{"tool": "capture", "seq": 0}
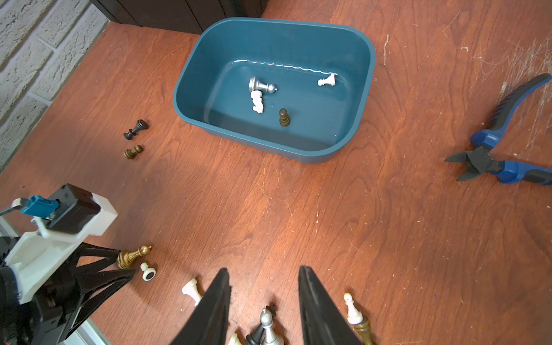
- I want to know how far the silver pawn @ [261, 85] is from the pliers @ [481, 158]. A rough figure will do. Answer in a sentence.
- I'd say 280mm.
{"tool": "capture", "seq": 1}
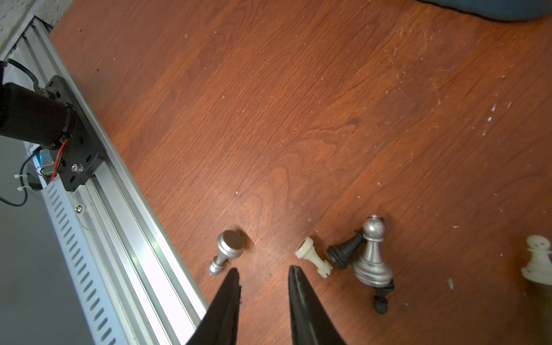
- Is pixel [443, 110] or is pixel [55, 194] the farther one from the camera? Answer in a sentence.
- Pixel [55, 194], it's more distant.
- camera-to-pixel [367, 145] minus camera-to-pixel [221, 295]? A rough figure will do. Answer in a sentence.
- My estimate is 86mm.
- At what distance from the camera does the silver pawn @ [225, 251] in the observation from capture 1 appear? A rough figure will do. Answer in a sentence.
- The silver pawn @ [225, 251] in the observation from capture 1 sits about 162mm away.
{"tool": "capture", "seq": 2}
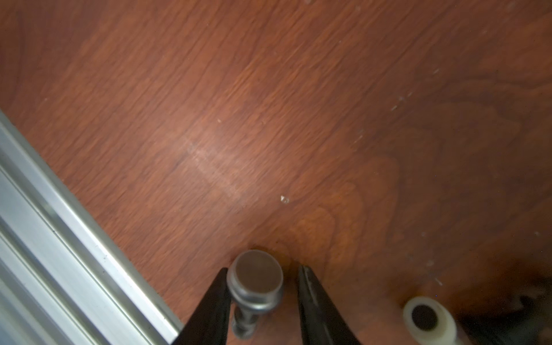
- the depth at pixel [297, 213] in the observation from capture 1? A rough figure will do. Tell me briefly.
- Roughly 169mm from the viewpoint.
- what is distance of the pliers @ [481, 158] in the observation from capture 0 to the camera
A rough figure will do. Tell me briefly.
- Roughly 206mm.
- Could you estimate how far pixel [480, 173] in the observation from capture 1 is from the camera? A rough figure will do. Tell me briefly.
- Looks like 137mm.
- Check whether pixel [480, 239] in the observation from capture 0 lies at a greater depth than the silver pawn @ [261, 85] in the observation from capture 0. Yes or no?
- No
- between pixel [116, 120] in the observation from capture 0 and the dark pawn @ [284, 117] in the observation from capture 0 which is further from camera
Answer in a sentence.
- That's pixel [116, 120] in the observation from capture 0.
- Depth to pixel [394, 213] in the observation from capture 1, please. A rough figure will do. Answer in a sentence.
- The camera is 148mm from pixel [394, 213] in the observation from capture 1.
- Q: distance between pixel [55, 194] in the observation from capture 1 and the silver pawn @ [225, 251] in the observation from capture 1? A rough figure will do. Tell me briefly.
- Best guess: 281mm.
